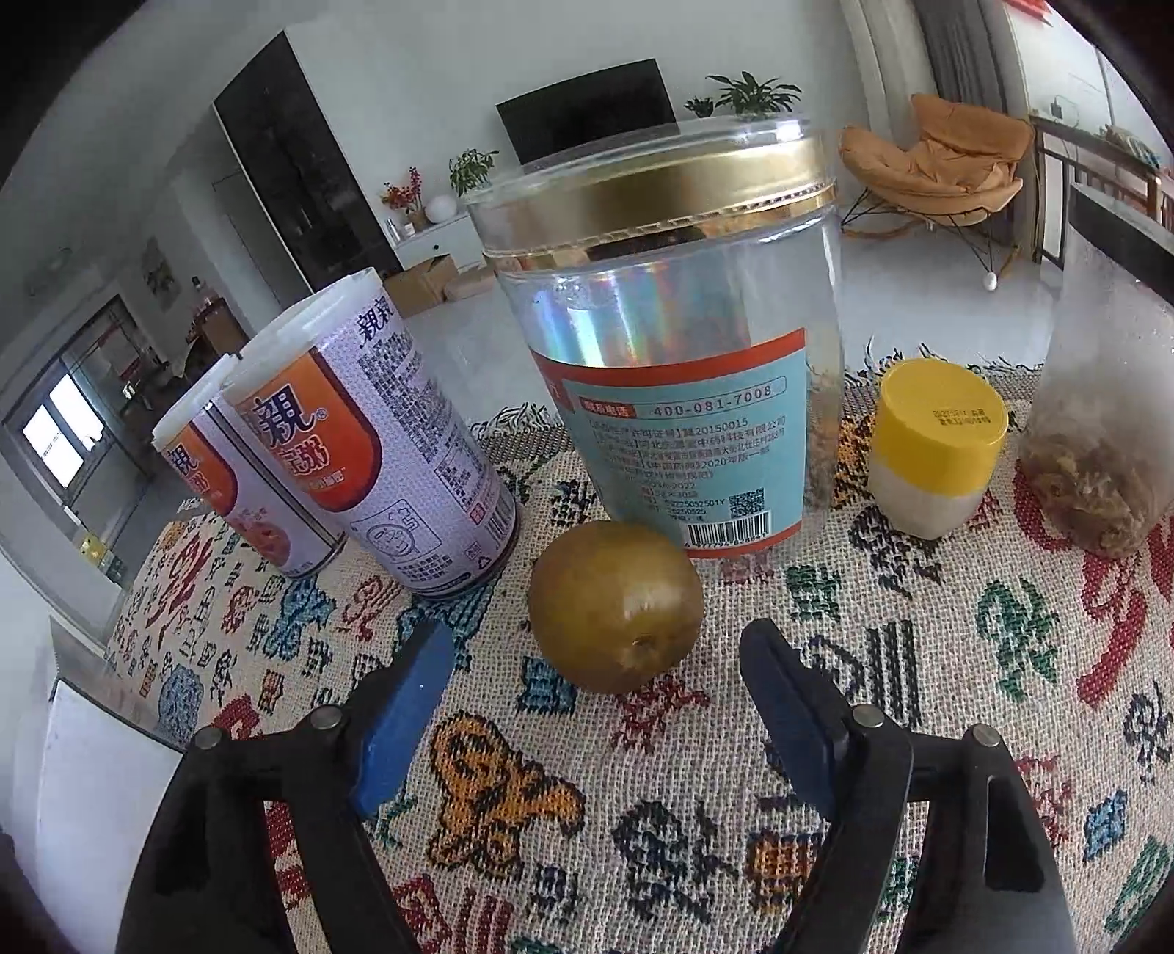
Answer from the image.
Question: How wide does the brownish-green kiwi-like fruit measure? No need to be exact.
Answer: ~4 centimetres.

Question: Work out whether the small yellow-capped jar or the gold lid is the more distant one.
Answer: The small yellow-capped jar.

